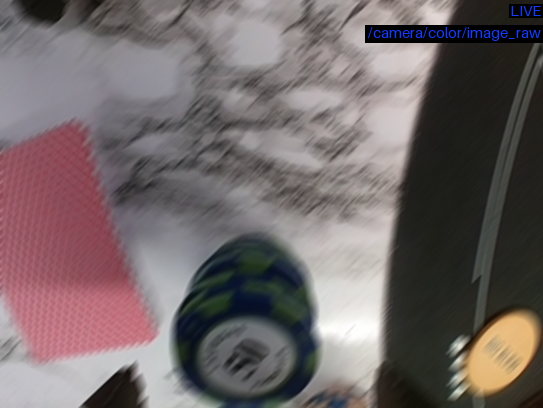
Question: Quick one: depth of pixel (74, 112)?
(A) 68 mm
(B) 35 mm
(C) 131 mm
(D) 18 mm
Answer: C

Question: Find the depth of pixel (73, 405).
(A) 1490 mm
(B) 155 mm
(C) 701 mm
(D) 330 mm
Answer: B

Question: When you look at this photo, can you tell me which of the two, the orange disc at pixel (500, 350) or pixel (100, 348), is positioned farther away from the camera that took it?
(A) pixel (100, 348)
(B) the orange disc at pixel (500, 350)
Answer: B

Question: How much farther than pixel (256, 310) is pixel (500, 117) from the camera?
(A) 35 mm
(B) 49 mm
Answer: B

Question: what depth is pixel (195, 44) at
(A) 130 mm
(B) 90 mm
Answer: A

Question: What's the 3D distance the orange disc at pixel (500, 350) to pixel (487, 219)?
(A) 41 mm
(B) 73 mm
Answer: B

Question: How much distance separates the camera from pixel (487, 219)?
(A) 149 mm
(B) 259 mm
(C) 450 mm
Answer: A

